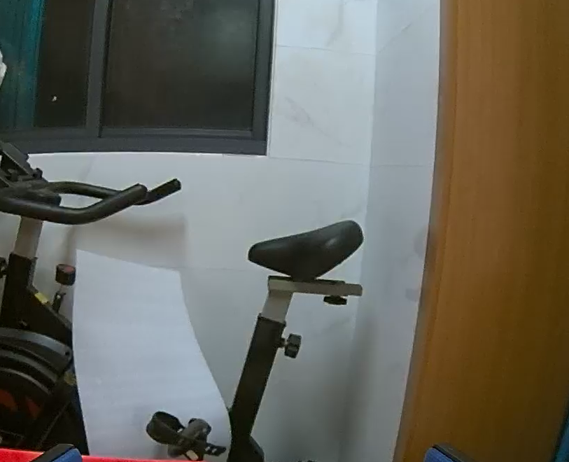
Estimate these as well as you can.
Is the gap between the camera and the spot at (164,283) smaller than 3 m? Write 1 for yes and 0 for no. 1
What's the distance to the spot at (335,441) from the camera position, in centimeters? 147.2
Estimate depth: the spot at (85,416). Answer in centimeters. 98.7
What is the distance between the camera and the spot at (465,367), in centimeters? 81.7
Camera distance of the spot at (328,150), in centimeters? 138.4
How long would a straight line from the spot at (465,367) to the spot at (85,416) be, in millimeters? 761
